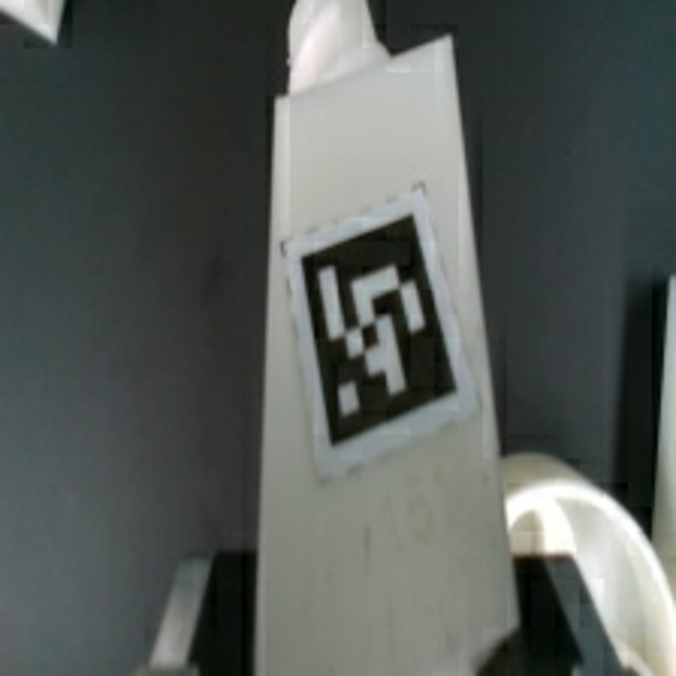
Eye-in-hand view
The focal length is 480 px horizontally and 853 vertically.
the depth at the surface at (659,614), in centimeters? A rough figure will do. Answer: 19 cm or so.
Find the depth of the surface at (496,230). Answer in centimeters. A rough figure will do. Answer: Somewhere near 21 cm.
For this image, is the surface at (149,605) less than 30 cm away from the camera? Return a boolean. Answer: True
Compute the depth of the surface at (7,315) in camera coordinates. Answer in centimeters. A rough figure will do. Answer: The camera is 21 cm from the surface at (7,315).
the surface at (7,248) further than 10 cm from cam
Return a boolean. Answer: True
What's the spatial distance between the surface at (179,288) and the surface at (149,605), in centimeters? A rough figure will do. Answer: About 8 cm apart.
